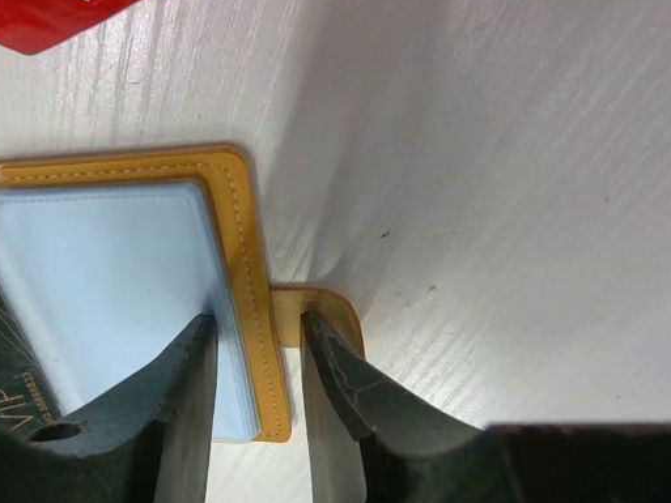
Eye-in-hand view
Q1. Of the two, the spot at pixel [355, 86] and the spot at pixel [492, 399], which one is farther back?
A1. The spot at pixel [492, 399] is further.

Q2. Of the two, the spot at pixel [29, 272] and the spot at pixel [663, 33], which one is farther back?
A2. The spot at pixel [29, 272] is further.

Q3. Of the two, the spot at pixel [399, 93] and the spot at pixel [17, 256], which one is farther back?
A3. The spot at pixel [17, 256] is further.

Q4. Give me the range from the camera to the spot at pixel [653, 192].
A4. Maybe 5.1 inches.

Q5. Please estimate how far the spot at pixel [355, 86] lies from the spot at pixel [492, 399].
A5. Best guess: 4.1 inches.

